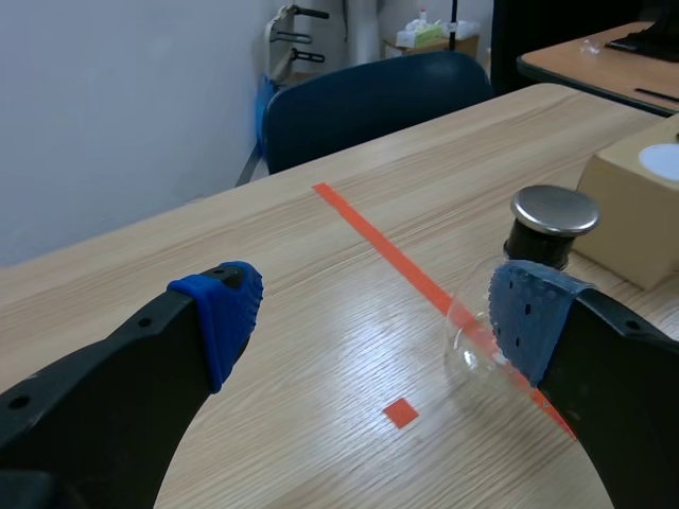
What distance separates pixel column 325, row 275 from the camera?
Maybe 17.2 in.
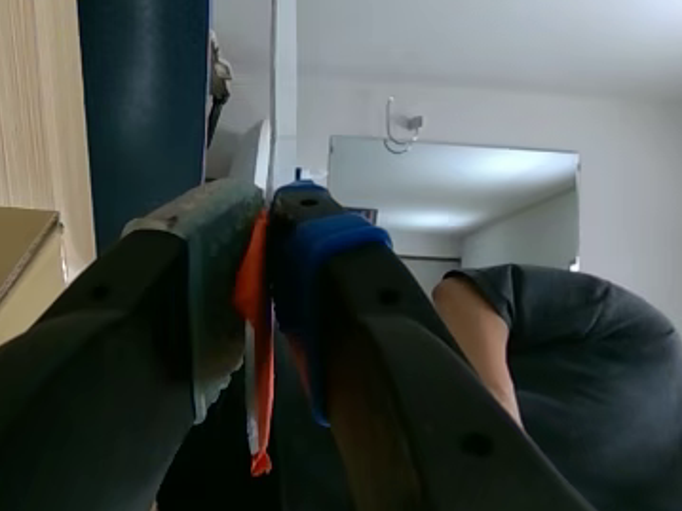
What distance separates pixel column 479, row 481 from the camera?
Maybe 2.6 in.
